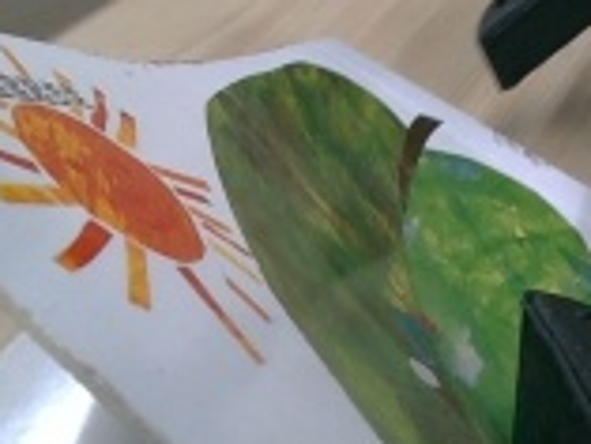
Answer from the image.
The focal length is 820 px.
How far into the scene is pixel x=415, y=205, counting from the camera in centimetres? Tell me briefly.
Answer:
It's about 17.0 cm away.
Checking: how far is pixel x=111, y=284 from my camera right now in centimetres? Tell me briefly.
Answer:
The depth is 7.2 cm.
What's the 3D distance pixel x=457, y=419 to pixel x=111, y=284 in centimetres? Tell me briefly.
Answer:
About 5.9 cm apart.
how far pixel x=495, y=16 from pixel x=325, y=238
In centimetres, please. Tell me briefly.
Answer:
Just about 10.2 cm.
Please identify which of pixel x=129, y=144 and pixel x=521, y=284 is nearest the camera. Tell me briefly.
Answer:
That's pixel x=129, y=144.
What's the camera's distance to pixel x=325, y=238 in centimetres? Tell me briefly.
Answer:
Roughly 14.2 cm.
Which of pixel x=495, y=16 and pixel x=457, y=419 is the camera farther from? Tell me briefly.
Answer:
Pixel x=495, y=16.
